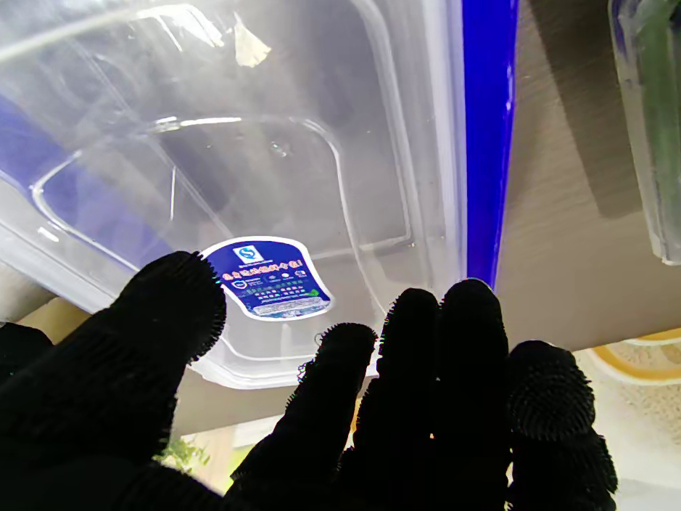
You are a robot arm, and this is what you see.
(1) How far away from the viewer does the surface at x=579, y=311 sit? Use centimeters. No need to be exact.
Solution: 32 cm.
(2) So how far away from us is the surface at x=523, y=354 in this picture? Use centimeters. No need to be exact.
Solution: It's 9 cm away.
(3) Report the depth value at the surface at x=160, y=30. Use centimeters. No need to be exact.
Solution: 14 cm from the camera.
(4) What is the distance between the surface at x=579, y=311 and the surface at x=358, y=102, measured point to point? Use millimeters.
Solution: Somewhere around 271 mm.
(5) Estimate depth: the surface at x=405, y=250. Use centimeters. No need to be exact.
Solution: It's about 24 cm away.
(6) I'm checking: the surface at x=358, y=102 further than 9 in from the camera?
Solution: nope
